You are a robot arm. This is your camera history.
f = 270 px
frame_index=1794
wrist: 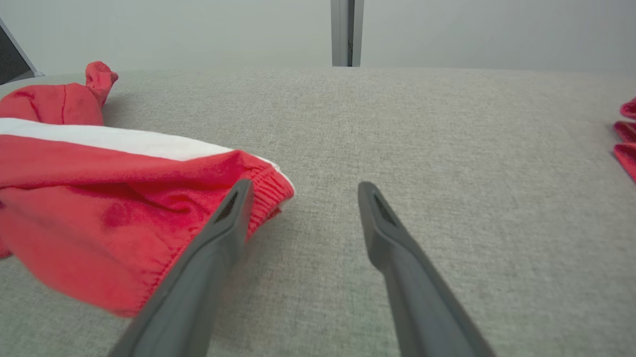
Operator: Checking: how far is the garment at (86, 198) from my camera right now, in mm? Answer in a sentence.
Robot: From the lens, the garment at (86, 198) is about 110 mm away.
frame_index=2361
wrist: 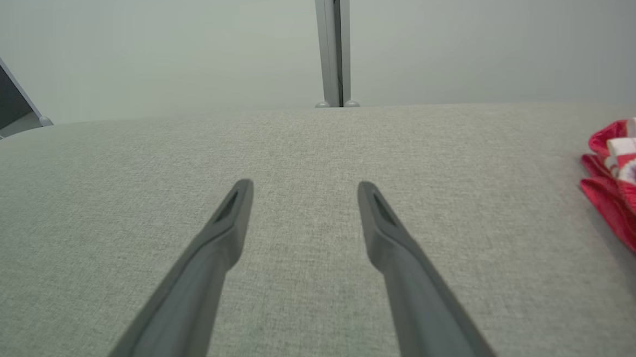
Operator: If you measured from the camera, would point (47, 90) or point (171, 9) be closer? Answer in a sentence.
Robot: Weighing point (47, 90) against point (171, 9) for camera distance, the nearer is point (171, 9).
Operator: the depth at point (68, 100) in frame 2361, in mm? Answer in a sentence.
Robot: The distance from the camera to point (68, 100) in frame 2361 is 776 mm.
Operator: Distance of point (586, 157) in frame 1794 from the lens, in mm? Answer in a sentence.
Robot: Along the camera's viewing axis, point (586, 157) in frame 1794 is 175 mm out.
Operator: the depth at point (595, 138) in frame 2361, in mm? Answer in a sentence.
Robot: The camera sees point (595, 138) in frame 2361 at a depth of 204 mm.
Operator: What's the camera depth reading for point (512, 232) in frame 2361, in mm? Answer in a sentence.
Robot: The distance between the lens and point (512, 232) in frame 2361 is 172 mm.
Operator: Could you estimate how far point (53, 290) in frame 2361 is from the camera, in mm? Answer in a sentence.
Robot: Relative to the camera, point (53, 290) in frame 2361 sits at a depth of 167 mm.
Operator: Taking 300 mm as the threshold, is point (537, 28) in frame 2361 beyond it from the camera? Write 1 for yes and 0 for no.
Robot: 1
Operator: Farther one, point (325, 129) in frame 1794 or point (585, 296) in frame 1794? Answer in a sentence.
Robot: Comparing point (325, 129) in frame 1794 with point (585, 296) in frame 1794, the object at greater depth is point (325, 129) in frame 1794.
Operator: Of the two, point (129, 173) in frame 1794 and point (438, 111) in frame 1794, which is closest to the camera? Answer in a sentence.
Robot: When point (129, 173) in frame 1794 and point (438, 111) in frame 1794 are compared by distance to the camera, the closer is point (129, 173) in frame 1794.
